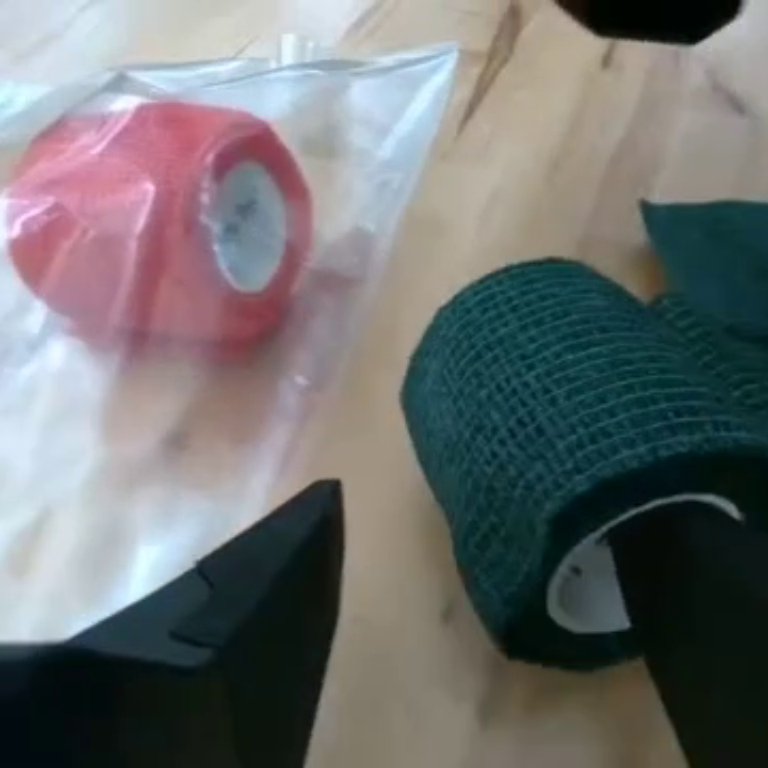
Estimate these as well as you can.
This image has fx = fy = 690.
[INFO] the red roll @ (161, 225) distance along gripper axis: 5.7 cm.
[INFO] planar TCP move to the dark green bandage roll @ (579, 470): 1.3 cm right and 1.3 cm up.
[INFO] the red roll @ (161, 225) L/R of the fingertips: Left.
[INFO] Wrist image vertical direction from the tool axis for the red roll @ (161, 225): Up.
